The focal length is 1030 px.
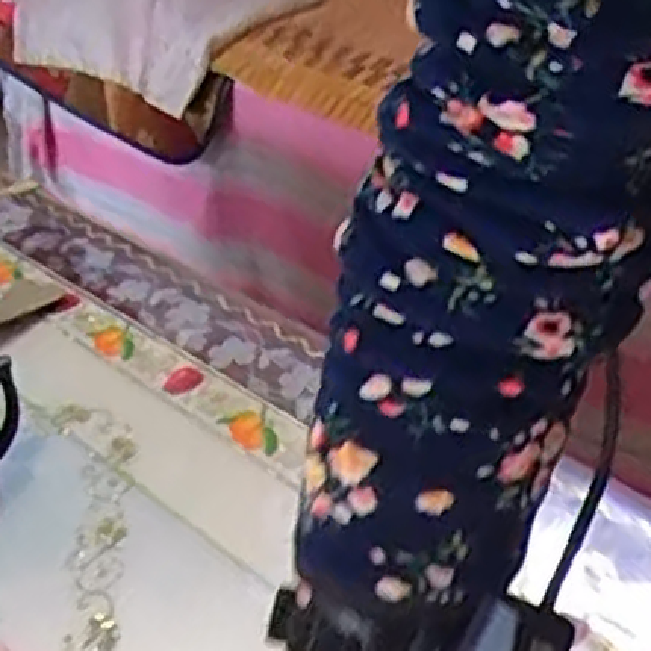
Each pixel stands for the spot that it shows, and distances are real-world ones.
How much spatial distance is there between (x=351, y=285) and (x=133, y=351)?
0.488 metres

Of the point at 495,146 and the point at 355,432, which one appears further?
the point at 355,432

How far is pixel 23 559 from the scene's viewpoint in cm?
62.1

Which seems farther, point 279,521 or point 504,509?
point 279,521

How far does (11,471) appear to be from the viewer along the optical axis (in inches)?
26.97

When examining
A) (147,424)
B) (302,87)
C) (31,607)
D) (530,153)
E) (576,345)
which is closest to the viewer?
(530,153)

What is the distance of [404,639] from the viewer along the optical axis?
1.142ft

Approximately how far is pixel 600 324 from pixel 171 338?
514 millimetres

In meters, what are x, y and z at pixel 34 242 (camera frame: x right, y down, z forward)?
(-0.267, -0.076, 0.950)

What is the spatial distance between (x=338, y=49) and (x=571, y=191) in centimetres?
115.2

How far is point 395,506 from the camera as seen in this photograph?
1.093 feet

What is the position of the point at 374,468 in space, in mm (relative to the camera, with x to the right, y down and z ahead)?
(16, 46, 334)

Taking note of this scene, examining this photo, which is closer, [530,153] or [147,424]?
[530,153]

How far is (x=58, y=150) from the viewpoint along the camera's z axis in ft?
5.963

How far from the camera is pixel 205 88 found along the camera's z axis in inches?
54.67

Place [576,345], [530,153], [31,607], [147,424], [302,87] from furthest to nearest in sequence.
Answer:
[302,87]
[147,424]
[31,607]
[576,345]
[530,153]

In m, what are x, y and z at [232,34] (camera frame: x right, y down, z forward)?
(-0.131, -0.409, 1.440)

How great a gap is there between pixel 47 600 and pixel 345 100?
33.03 inches

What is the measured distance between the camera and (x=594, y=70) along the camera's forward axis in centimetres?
25.9

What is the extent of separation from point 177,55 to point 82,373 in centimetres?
75.7

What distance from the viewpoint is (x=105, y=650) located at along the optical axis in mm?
564

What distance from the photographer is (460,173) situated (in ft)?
0.957

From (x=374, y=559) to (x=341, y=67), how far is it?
1096mm
